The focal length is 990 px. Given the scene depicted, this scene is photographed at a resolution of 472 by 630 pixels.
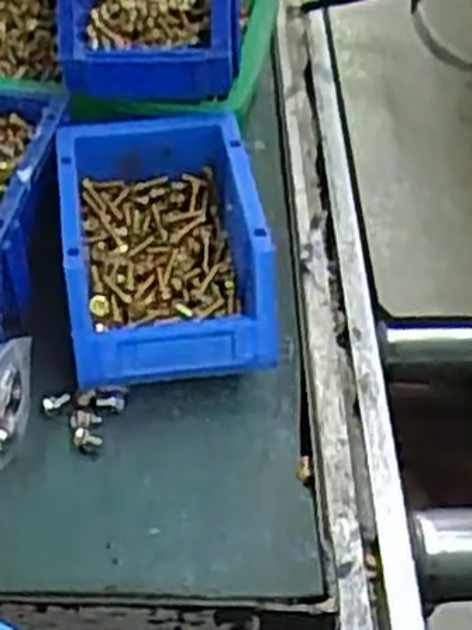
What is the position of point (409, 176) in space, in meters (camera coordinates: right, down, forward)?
(0.119, -0.096, 0.704)

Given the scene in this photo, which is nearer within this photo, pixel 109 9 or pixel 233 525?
pixel 233 525

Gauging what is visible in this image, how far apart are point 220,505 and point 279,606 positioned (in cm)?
6.1

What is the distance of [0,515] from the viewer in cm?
48.7

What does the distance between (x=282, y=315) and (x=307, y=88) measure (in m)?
0.298

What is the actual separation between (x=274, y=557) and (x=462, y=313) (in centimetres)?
23.0

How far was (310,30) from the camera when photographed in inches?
34.31

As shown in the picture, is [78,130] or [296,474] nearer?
[296,474]

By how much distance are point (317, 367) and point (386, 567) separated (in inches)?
5.05

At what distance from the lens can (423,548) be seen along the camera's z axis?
0.529 m

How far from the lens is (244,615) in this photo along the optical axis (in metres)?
0.460

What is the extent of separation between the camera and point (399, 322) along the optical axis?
0.622 m

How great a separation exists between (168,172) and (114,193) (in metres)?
0.037

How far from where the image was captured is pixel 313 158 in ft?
2.417

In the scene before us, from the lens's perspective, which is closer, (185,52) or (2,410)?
(2,410)

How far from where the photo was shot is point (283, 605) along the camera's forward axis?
0.455 metres

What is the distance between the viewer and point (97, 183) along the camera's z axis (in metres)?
0.596

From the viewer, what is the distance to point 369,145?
0.736m

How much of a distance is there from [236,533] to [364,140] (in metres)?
0.367

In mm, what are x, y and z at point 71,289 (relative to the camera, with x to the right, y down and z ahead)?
(-85, -13, 507)

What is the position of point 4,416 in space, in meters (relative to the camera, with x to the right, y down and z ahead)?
(-0.121, 0.053, 0.512)
